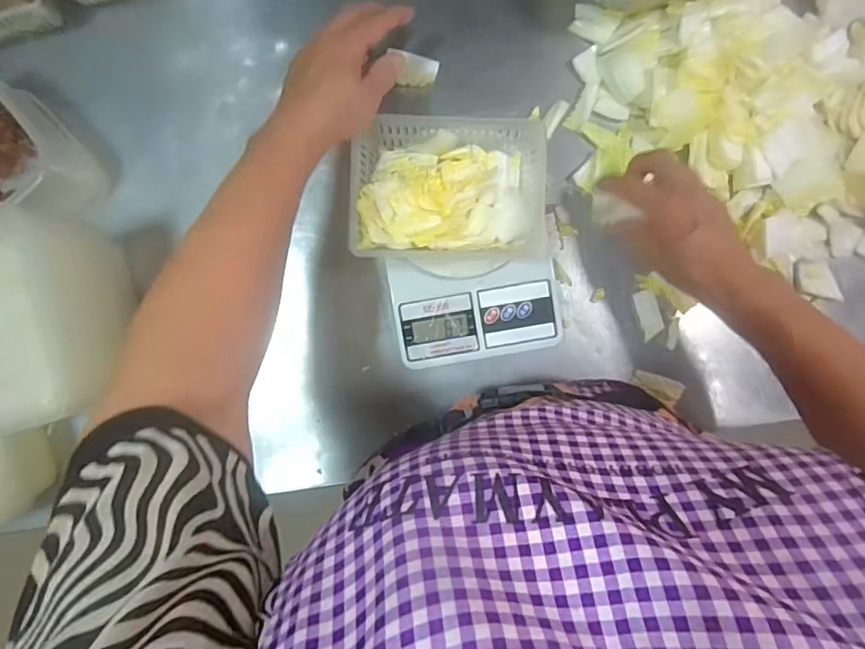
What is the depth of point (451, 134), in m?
0.439
